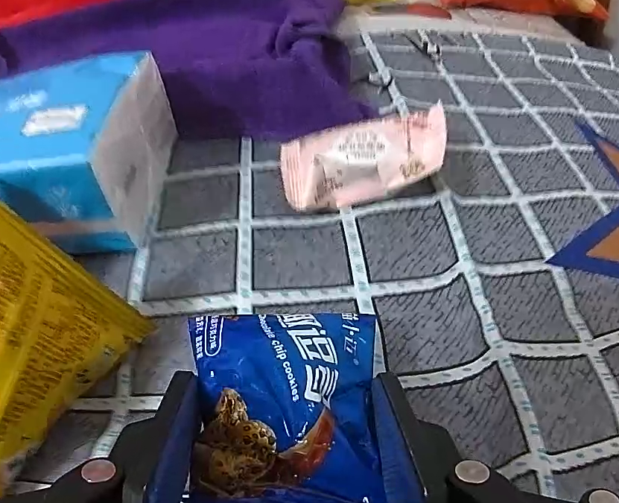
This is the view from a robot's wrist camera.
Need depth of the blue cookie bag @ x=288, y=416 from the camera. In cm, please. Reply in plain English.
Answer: The range from the camera to the blue cookie bag @ x=288, y=416 is 10.6 centimetres.
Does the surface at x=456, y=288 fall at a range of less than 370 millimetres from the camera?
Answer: Yes
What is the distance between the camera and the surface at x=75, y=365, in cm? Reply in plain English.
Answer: The surface at x=75, y=365 is at a depth of 12.5 centimetres.
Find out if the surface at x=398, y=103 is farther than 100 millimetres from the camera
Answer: Yes
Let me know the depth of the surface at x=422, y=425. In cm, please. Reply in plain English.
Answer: The range from the camera to the surface at x=422, y=425 is 9.1 centimetres.
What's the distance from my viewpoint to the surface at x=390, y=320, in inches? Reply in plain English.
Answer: The surface at x=390, y=320 lies at roughly 6.1 inches from the camera.
